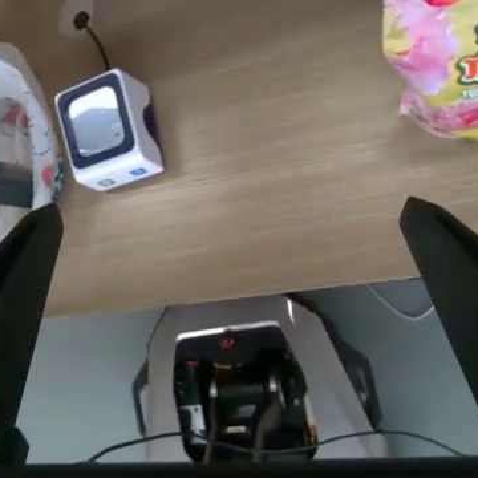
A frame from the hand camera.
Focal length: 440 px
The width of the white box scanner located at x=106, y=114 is 106 mm.
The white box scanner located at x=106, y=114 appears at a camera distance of 483 mm.
